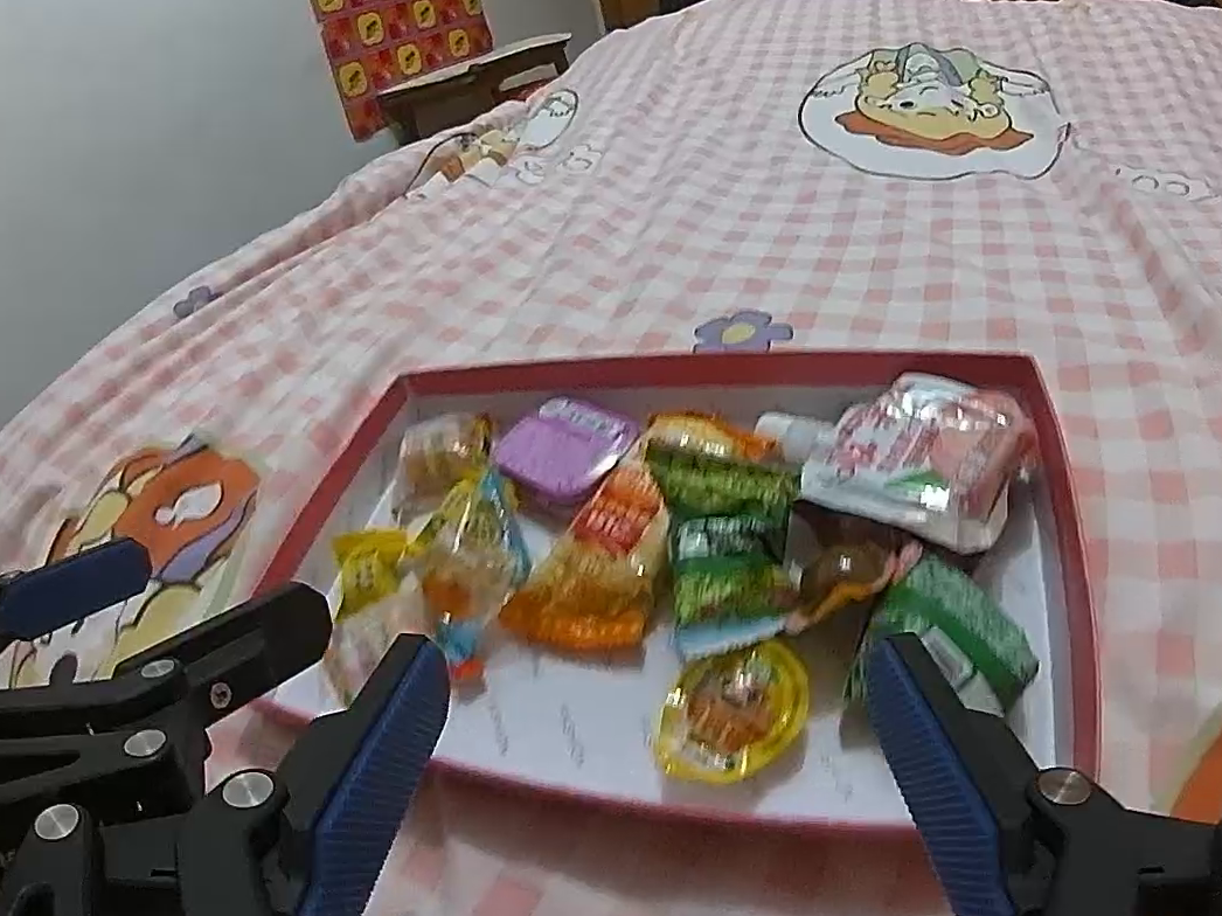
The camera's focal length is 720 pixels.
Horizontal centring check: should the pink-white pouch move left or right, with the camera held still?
left
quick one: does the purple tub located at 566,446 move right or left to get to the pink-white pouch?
right
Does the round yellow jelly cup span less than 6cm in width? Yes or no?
Yes
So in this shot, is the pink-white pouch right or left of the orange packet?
right
